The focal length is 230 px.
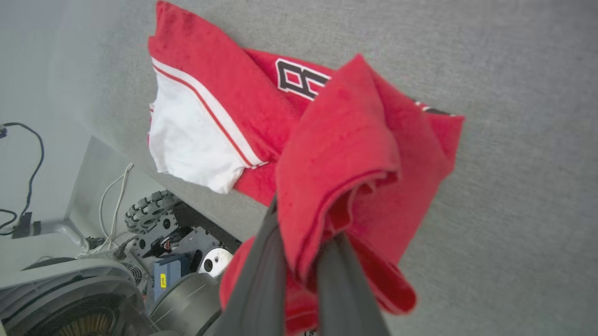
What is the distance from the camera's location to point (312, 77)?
18.9cm

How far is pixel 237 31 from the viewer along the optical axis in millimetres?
234

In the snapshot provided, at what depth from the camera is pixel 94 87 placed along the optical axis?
0.359m

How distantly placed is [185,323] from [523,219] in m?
0.423

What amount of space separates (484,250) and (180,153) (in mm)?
271

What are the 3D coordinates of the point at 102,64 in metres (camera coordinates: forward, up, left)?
(0.348, 0.160, 0.305)

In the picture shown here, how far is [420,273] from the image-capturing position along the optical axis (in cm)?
16.5

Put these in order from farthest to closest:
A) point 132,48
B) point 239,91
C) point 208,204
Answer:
1. point 132,48
2. point 208,204
3. point 239,91

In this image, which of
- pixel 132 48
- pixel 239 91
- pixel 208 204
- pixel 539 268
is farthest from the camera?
pixel 132 48

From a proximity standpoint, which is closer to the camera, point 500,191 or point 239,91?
point 500,191

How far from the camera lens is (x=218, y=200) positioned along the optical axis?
10.00 inches

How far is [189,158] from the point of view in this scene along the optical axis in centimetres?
23.3

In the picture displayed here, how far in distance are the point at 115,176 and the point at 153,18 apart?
3.172 feet

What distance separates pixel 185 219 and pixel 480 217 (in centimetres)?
59.4

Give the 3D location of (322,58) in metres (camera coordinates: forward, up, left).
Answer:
(0.195, 0.092, -0.021)

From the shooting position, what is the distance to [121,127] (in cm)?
32.6

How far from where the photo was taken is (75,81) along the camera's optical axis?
15.41 inches

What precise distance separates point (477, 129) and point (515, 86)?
3.5 cm

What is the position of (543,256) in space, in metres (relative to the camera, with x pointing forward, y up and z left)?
(0.135, -0.057, -0.155)

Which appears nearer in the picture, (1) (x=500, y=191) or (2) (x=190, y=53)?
(1) (x=500, y=191)

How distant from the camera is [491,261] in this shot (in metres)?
0.147

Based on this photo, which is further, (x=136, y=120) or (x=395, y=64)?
(x=136, y=120)
